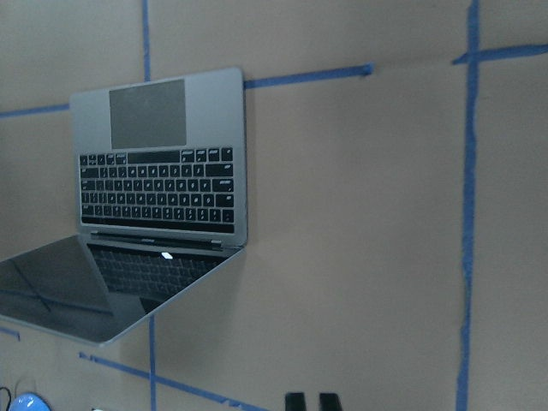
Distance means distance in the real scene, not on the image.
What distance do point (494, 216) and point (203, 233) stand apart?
12.63 inches

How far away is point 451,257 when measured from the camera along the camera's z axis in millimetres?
374

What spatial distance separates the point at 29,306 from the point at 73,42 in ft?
1.377

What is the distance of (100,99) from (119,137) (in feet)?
0.218

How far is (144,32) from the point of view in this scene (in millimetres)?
535

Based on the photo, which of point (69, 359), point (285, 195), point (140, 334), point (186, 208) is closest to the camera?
point (285, 195)

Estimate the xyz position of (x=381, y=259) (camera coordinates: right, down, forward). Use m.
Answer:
(0.109, 0.057, 0.405)

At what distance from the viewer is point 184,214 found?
1.669 feet

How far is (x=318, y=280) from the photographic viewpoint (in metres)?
0.438

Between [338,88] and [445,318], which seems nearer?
[445,318]

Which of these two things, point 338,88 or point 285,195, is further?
point 285,195

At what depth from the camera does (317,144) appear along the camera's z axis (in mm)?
430

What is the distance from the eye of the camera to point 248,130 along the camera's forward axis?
0.467 meters

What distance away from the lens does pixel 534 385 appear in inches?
13.71

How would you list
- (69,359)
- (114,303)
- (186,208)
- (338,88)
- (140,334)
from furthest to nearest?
(69,359) → (140,334) → (186,208) → (338,88) → (114,303)

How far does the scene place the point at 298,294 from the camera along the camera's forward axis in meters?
0.450

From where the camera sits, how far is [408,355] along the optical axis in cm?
39.8

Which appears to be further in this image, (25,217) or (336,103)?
(25,217)

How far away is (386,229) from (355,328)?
0.369 feet

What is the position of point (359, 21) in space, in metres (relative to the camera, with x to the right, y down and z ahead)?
(0.085, -0.186, 0.402)

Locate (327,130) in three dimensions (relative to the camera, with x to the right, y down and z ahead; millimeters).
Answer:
(56, -79, 423)

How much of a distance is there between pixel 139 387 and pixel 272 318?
0.847 feet

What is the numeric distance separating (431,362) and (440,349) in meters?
0.016
